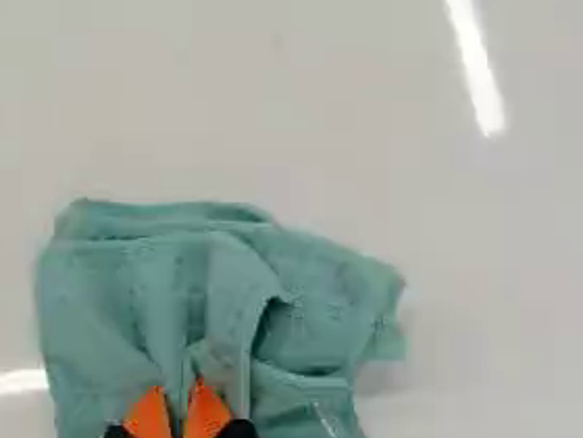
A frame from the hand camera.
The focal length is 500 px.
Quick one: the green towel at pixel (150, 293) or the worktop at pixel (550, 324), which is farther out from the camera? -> the worktop
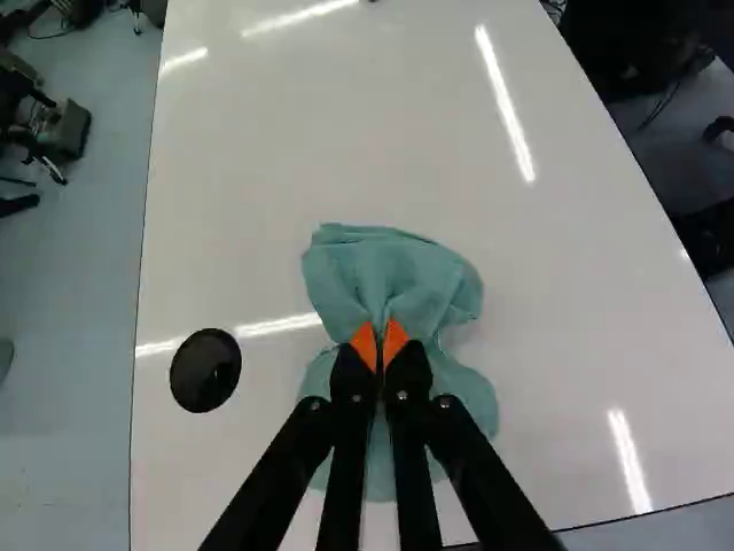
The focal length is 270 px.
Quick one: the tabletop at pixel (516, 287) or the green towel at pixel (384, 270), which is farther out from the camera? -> the tabletop
